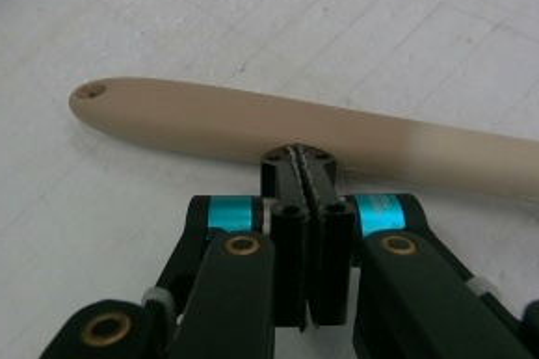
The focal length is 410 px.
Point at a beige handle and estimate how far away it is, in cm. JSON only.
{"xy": [199, 119], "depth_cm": 11.1}
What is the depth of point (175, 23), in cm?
17.1
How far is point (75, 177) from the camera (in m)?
0.145
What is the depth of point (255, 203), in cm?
8.5
